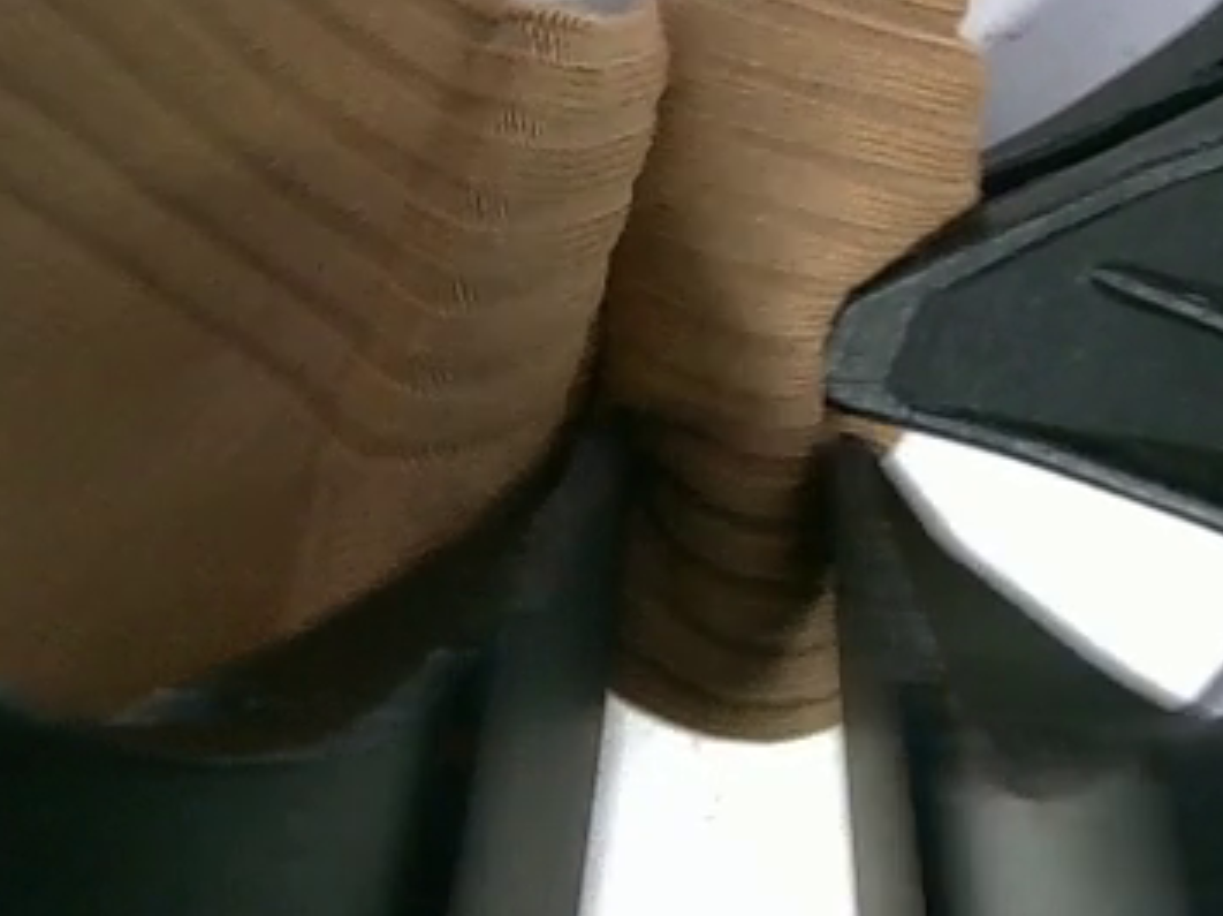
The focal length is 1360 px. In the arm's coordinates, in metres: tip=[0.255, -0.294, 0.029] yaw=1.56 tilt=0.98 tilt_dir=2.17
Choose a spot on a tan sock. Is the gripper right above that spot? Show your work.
Tan sock: at (810, 157)
Spot straight below the gripper: (725, 456)
Offset right in the picture: about 0.012 m
Offset up in the picture: about 0.032 m
Picture right, in the arm's axes = (cos(yaw), sin(yaw)) = (cos(1.56), sin(1.56)) = (0.011, 1.000)
Picture up, in the arm's axes = (-sin(yaw), cos(yaw)) = (-1.000, 0.011)
Move = offset right * picture right + offset up * picture up = 0.012 * (0.011, 1.000) + 0.032 * (-1.000, 0.011) = (-0.032, 0.012) m
Target = tip + move = (0.255, -0.294) + (-0.032, 0.012) = (0.223, -0.282) m
Distance to move = sqrt((-0.032)^2 + 0.012^2) = 0.034 m
Lined up (within 0.02 m)? 0.034 >= 0.02, so no
